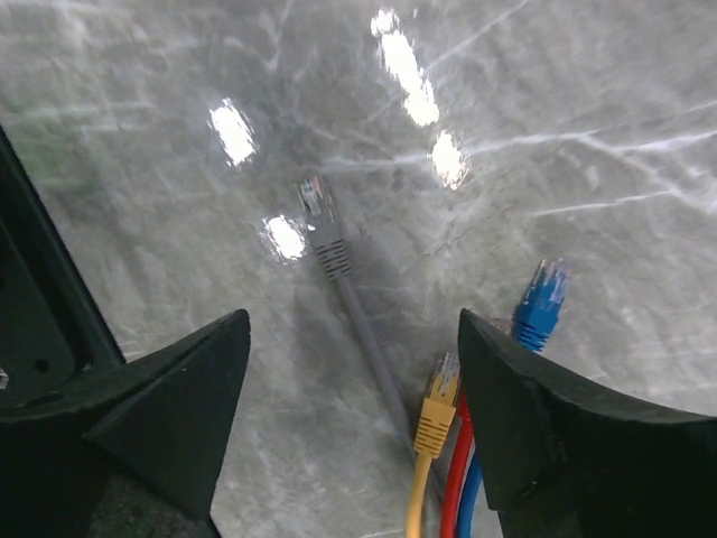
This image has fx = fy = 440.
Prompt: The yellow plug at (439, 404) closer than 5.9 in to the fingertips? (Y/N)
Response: Y

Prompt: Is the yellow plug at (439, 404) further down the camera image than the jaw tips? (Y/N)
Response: Y

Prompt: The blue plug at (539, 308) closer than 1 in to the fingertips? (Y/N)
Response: N

